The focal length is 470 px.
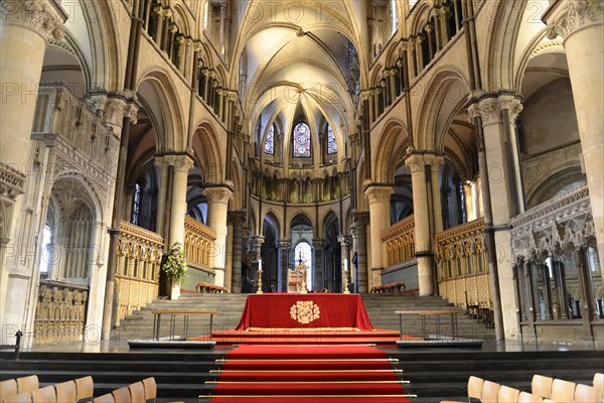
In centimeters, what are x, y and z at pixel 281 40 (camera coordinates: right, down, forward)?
(-126, -982, 2845)

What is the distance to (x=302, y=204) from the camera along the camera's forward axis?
116 ft

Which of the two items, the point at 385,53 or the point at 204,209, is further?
the point at 204,209

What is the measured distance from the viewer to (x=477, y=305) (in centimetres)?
1291

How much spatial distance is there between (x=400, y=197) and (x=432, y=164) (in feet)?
51.0

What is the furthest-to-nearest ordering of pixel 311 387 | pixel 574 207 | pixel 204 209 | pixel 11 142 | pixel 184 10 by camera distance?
pixel 204 209 > pixel 184 10 > pixel 574 207 > pixel 11 142 > pixel 311 387

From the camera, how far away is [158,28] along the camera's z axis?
1523cm

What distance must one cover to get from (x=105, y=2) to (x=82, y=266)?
261 inches

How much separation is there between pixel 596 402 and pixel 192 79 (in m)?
16.8

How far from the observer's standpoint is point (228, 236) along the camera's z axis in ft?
82.8

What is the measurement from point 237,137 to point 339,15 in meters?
8.49

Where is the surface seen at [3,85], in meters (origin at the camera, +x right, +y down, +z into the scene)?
(-4.86, -1.89, 7.57)

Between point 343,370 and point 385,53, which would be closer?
point 343,370

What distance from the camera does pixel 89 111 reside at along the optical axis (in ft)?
34.3

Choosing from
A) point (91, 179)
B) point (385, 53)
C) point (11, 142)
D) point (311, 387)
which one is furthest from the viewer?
point (385, 53)

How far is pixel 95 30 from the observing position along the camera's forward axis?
11.8 metres

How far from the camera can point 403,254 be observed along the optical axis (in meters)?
19.2

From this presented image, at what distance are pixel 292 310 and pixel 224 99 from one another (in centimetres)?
1499

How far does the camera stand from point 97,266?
10906 mm

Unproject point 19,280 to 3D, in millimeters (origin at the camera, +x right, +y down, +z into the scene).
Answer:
(-4850, 1357, 7988)

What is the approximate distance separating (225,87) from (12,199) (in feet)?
55.0

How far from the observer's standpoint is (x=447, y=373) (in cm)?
640

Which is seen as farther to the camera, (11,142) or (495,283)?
(495,283)
